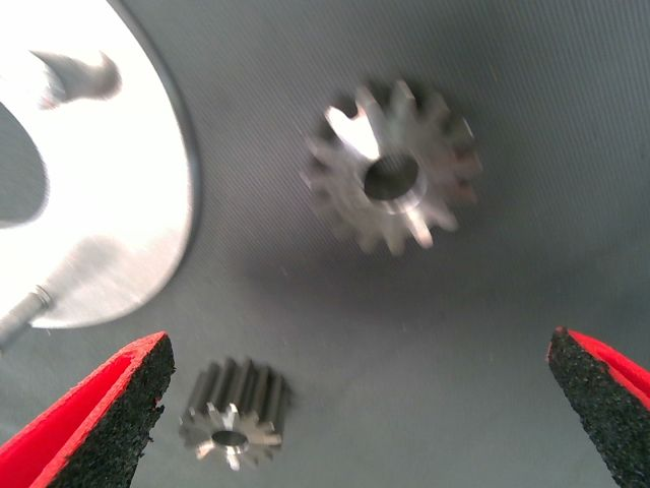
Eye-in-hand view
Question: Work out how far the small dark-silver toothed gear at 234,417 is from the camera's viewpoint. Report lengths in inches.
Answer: 6 inches

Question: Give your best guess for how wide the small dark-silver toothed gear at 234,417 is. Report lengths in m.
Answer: 0.04 metres

